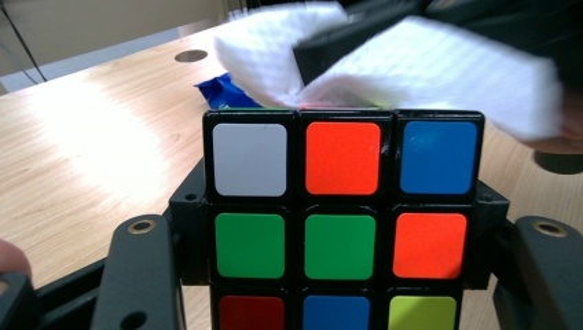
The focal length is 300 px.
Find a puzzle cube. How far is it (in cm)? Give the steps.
Location: (341, 227)
Edges: (205, 219), (472, 219)
Size in the image = 472 - 205 = 267 px
Actual size ≈ 6.3 cm
Depth = focal length * actual size / size in the image = 300 * 6.3 / 267 = 7.1 cm
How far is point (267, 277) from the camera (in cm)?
7.4
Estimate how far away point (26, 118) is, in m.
0.326
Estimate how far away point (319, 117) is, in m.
0.067
